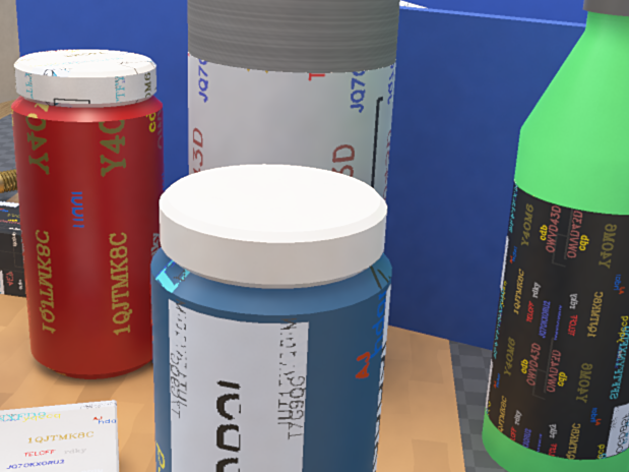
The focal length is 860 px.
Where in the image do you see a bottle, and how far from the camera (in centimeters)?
(589,246), 30.8 centimeters

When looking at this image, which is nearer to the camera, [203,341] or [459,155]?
[203,341]

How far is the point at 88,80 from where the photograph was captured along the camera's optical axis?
1.175ft

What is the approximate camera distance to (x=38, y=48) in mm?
522

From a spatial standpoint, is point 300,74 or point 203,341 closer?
point 203,341

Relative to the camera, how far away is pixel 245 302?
0.697ft

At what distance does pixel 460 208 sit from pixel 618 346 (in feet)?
0.436

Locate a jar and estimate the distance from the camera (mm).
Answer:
(268, 350), 215 mm

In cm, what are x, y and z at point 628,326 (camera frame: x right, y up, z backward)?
(11.8, -3.4, -32.0)

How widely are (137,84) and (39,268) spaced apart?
94mm

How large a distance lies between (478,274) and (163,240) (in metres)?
0.249

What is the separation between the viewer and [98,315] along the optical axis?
0.393 m

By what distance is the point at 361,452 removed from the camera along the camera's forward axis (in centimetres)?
24.1

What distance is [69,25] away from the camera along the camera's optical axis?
0.507 meters

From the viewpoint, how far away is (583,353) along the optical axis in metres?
0.323

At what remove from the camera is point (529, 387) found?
33.7cm

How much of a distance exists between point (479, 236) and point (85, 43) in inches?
10.00

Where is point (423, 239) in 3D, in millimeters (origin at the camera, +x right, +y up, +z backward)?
(57, -2, -450)

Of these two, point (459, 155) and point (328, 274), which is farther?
point (459, 155)
